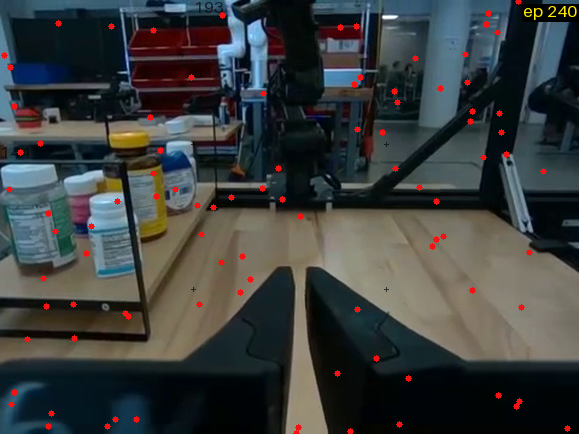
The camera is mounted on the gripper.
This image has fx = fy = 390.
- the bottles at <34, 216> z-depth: 38.1 cm
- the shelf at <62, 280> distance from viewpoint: 39.6 cm
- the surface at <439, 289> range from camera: 48.2 cm
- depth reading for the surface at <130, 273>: 41.3 cm
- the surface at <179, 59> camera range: 430.1 cm
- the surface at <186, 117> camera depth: 225.6 cm
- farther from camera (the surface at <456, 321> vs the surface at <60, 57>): the surface at <60, 57>
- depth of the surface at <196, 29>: 436.9 cm
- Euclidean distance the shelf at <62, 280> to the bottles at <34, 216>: 7.2 cm
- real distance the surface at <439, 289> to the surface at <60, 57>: 513.9 cm
